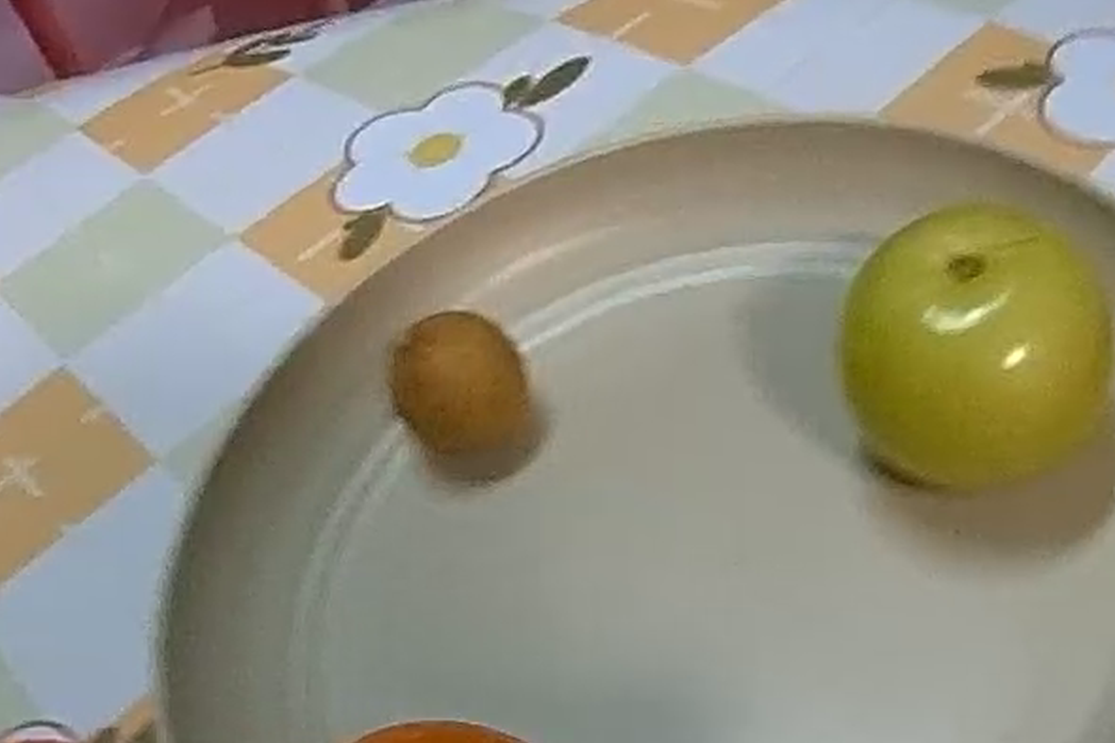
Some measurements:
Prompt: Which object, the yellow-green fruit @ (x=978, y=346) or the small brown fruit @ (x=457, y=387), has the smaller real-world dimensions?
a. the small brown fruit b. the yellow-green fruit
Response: a

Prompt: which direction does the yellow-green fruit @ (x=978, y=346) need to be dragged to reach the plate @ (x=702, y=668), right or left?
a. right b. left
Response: b

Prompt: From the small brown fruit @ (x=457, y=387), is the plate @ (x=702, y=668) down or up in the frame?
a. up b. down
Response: b

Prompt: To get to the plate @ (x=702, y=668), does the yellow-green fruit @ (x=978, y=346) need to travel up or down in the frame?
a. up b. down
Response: b

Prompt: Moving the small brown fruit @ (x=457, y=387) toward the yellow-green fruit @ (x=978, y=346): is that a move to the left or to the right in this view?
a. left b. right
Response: b

